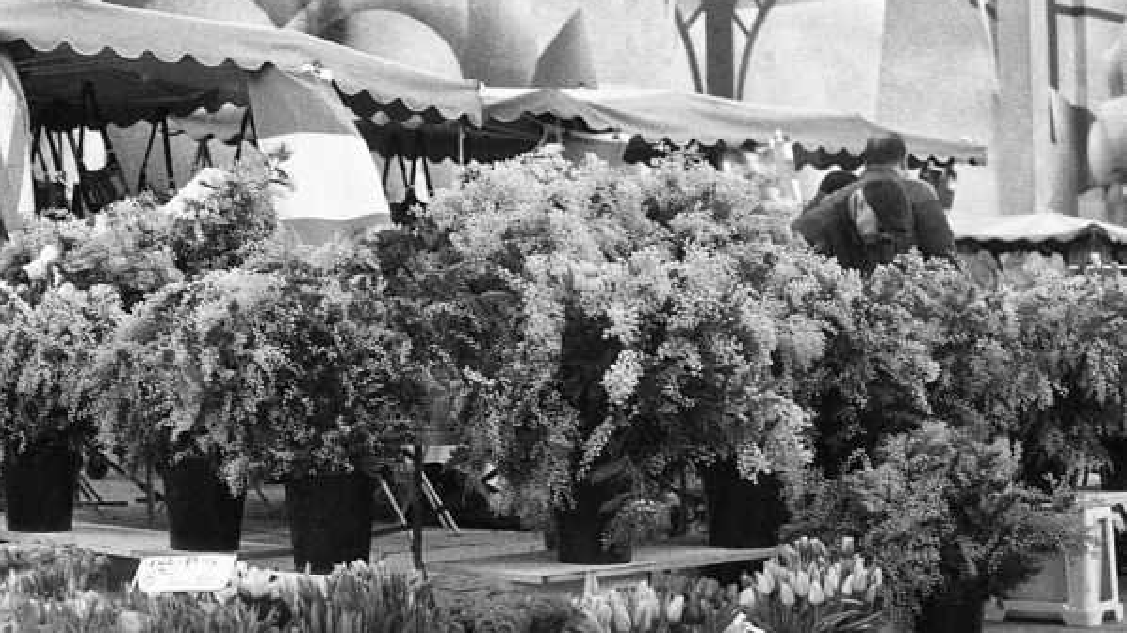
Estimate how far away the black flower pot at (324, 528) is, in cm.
680.5
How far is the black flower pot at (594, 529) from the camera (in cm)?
676.6
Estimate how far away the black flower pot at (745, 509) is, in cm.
748.4
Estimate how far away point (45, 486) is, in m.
7.83
